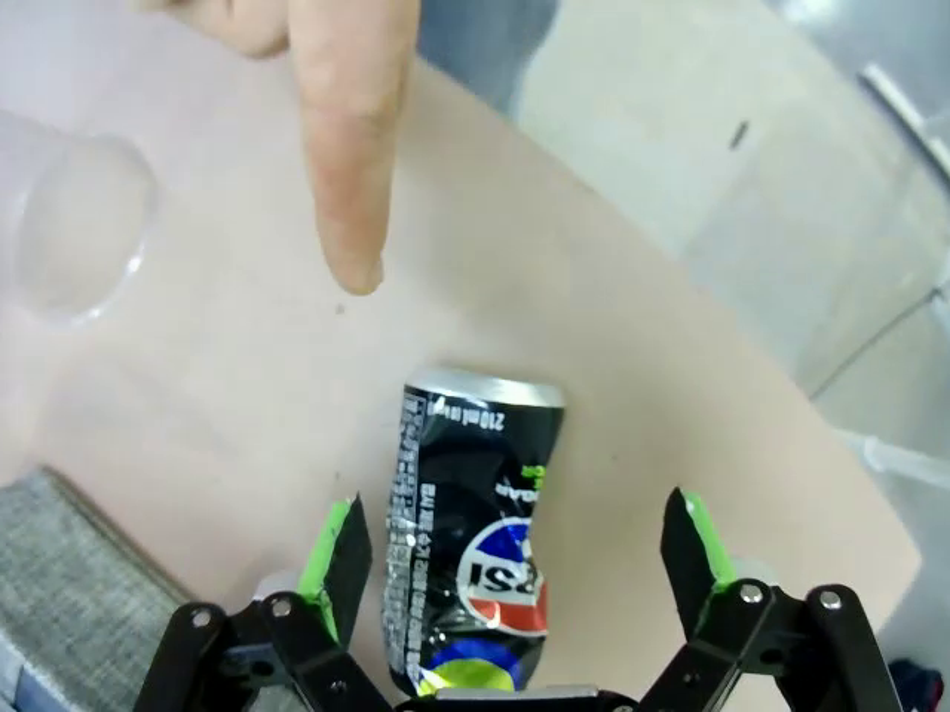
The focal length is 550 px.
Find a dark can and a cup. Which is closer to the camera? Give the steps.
Dark can: at (477, 534), depth ~ 15.1 cm
Cup: at (73, 223), depth ~ 19.2 cm
Depths: 15.1 < 19.2
Closer to the camera: dark can
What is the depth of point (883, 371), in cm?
108.5
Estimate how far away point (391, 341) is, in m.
0.194
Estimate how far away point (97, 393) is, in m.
0.195
